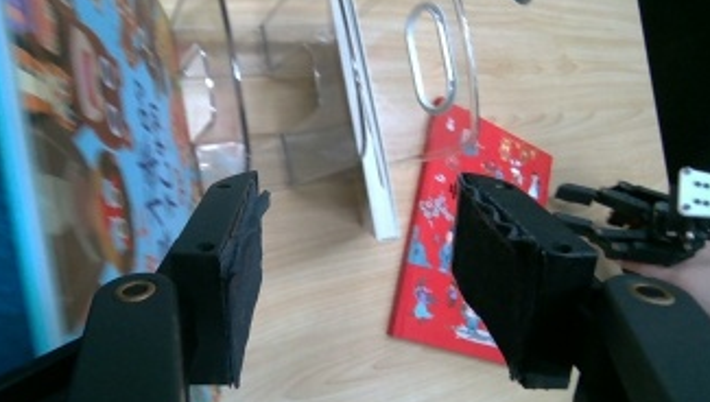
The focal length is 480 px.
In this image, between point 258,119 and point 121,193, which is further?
point 258,119

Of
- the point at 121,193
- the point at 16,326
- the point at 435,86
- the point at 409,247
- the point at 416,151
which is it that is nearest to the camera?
the point at 16,326

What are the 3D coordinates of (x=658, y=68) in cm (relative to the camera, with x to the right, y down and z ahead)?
(79.0, -34.5, 130.8)

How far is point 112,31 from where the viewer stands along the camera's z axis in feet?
0.63

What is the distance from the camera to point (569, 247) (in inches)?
3.08

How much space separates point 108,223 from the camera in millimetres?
148

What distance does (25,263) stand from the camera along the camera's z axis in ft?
0.33

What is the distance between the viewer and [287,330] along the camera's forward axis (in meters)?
0.40

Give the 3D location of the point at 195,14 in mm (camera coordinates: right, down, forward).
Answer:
(-115, -135, 332)

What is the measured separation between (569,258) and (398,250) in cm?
39.2

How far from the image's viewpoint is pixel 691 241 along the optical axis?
478 mm

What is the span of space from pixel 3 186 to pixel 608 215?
0.67 m

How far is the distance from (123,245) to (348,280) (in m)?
0.29

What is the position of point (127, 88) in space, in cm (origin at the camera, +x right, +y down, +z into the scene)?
(-10.0, -5.0, 20.0)

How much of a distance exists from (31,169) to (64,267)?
0.085 ft

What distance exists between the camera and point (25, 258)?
3.91 inches

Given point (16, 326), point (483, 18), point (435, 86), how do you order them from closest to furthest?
point (16, 326), point (435, 86), point (483, 18)

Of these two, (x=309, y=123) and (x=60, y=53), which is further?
(x=309, y=123)

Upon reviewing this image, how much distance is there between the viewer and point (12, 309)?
92 mm

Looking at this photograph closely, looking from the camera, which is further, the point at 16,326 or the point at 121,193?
the point at 121,193

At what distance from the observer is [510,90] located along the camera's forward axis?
57.2 centimetres

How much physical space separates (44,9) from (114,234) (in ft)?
0.23

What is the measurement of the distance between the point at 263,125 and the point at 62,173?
11.32 inches
